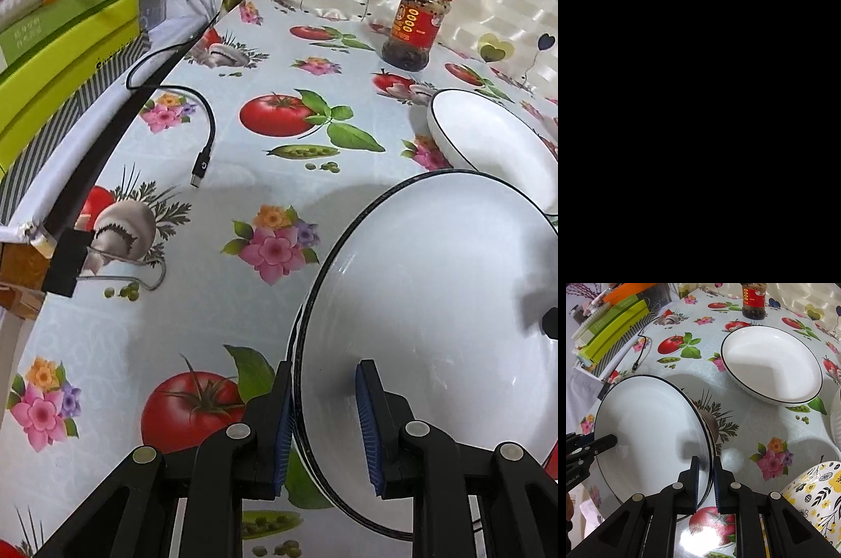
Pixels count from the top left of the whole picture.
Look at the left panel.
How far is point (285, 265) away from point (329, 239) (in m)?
0.034

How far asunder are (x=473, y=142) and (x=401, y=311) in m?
0.251

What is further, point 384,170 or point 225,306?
point 384,170

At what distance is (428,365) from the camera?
135 mm

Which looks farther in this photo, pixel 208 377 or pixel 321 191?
pixel 321 191

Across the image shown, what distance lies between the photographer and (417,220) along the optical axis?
13.4 cm

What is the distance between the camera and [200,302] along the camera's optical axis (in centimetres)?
17.7

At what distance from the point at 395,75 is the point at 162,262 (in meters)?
0.348

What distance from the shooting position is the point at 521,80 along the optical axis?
38.7cm

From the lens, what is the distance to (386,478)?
6.0cm

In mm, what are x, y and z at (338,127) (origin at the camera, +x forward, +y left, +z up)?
(249, -49, 134)

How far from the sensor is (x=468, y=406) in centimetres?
13.1

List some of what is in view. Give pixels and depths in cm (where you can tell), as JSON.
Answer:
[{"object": "binder clip", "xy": [66, 265], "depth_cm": 18.4}, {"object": "red-lidded jar", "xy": [414, 25]}, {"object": "fruit-print tablecloth", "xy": [274, 163], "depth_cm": 22.5}, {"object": "black cable", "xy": [200, 168]}]

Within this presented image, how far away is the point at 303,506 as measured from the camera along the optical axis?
130mm

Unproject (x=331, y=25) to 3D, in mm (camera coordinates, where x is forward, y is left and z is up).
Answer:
(387, -67, 421)

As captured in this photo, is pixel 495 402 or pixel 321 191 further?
pixel 321 191

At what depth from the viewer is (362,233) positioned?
12.6 cm

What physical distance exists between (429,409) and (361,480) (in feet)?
0.171
